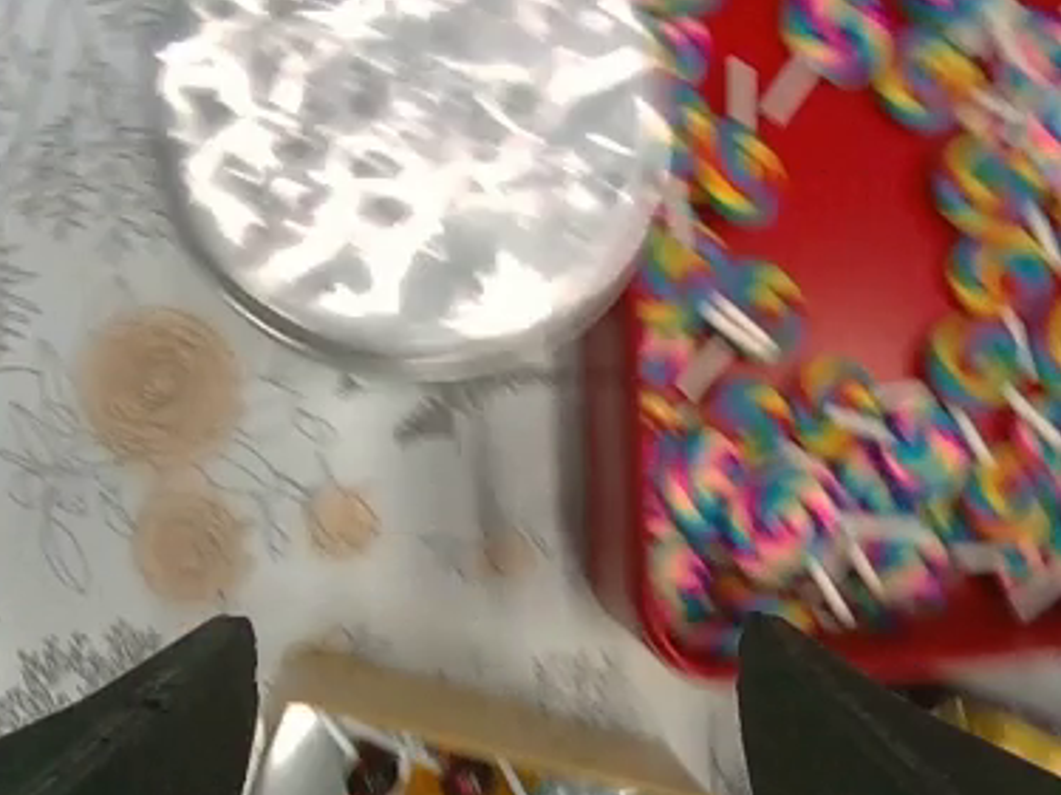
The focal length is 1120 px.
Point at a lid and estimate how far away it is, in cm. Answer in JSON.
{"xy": [414, 140], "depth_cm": 18.0}
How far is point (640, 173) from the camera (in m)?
0.185
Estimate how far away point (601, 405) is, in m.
0.266
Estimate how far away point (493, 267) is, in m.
0.183
